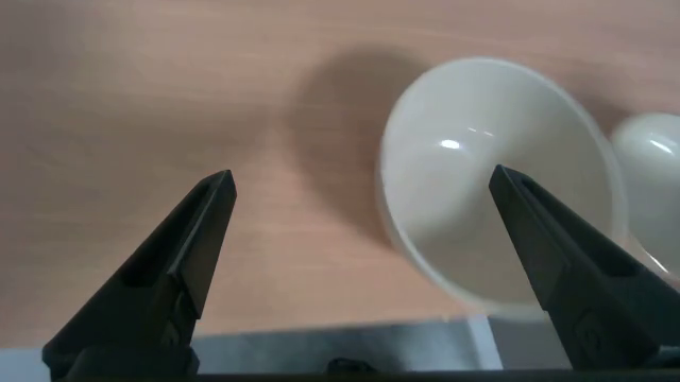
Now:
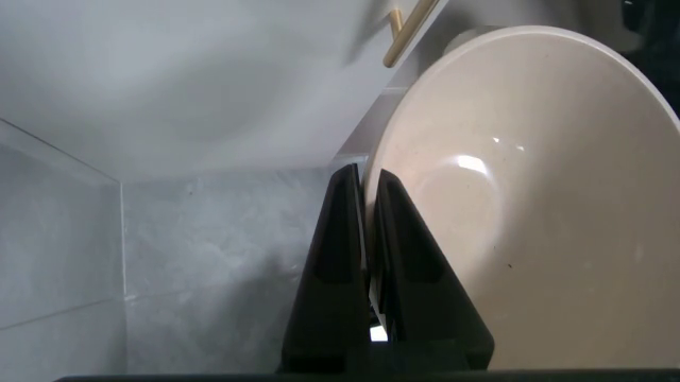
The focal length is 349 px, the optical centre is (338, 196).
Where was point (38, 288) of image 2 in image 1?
out of view
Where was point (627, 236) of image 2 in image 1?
out of view
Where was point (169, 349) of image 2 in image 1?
out of view
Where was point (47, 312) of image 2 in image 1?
out of view
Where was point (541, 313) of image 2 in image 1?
out of view
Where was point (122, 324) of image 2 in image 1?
out of view
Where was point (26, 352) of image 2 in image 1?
out of view
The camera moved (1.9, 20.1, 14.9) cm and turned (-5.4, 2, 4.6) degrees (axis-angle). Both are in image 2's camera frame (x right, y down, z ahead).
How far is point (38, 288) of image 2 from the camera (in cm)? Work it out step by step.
Match in image 1: out of view, so can't triangulate
Estimated depth ≈ 44.8 cm
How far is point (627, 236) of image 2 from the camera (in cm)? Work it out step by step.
Match in image 1: out of view, so can't triangulate
Estimated depth ≈ 16.0 cm
